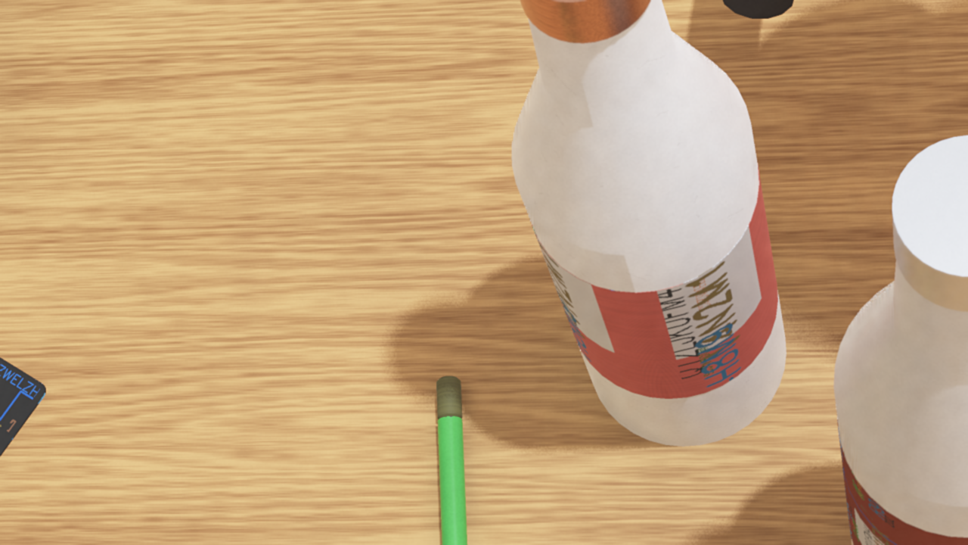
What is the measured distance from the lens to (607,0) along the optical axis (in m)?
0.46

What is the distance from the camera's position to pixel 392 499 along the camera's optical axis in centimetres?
66.8

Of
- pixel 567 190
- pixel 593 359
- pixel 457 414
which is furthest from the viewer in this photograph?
pixel 457 414

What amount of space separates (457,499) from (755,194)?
154 millimetres

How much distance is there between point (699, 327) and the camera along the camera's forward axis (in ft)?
1.90

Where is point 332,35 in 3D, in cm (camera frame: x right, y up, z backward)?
(-5.1, 8.0, -74.0)

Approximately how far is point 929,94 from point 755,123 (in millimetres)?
55

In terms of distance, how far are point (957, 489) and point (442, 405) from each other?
0.21 m

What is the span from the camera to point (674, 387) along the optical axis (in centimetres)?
61.4

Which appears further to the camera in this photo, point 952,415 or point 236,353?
point 236,353

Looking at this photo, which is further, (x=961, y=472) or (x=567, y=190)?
(x=567, y=190)

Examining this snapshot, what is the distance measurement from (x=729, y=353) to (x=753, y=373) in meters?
0.03

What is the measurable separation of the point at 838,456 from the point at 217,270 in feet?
0.68

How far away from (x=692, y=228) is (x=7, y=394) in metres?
0.27

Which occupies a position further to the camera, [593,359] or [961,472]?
[593,359]

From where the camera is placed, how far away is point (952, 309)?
434 mm

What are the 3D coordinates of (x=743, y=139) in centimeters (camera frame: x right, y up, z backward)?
(6.3, 3.2, -53.6)

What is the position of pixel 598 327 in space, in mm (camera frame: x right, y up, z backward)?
(30, -15, -587)

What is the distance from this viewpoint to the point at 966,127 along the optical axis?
68.3 centimetres

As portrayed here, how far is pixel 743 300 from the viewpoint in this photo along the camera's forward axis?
584 millimetres

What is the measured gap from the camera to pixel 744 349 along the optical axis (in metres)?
0.61

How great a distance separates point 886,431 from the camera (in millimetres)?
489

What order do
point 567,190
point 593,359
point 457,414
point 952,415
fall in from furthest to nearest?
point 457,414
point 593,359
point 567,190
point 952,415
